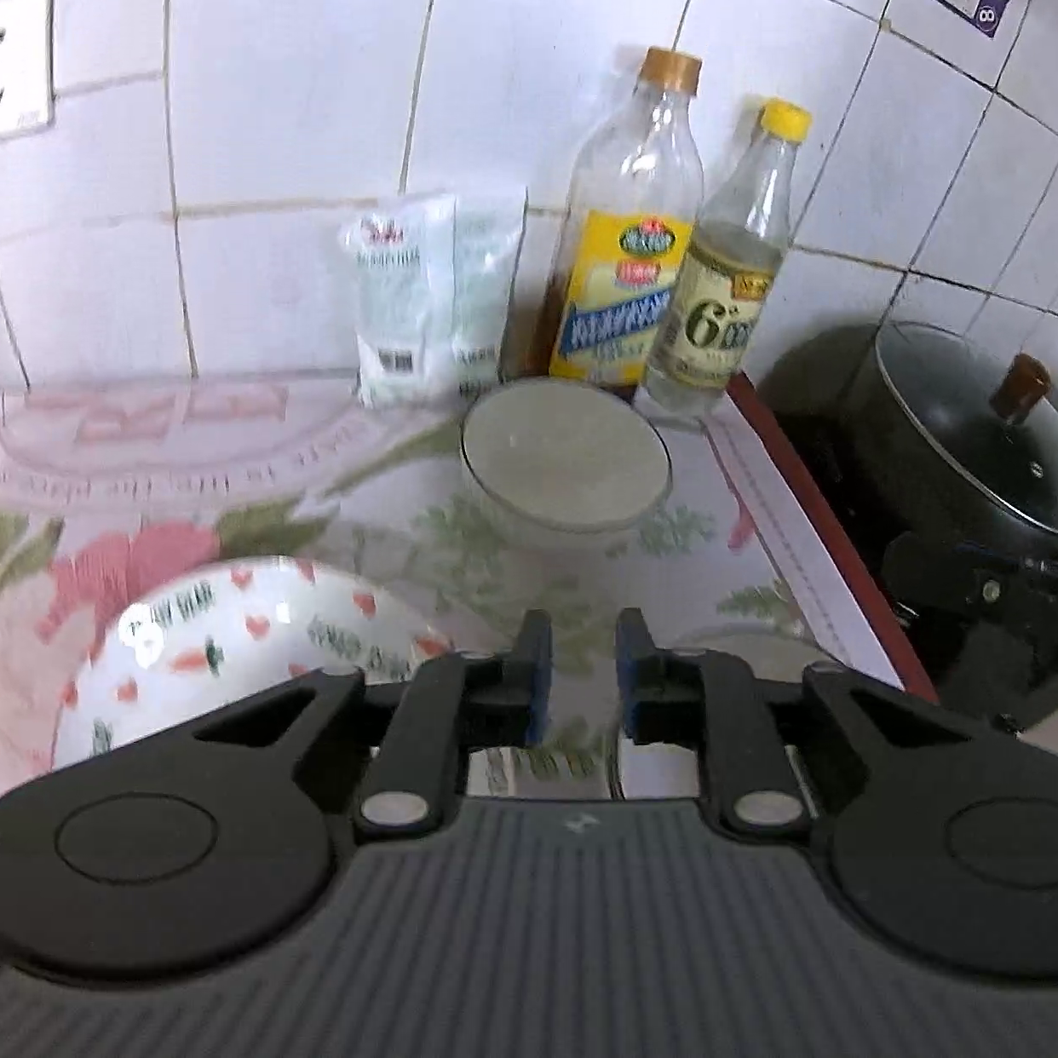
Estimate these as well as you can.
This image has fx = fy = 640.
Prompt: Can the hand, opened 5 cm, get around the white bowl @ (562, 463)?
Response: no

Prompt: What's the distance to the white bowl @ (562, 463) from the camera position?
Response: 38.5 cm

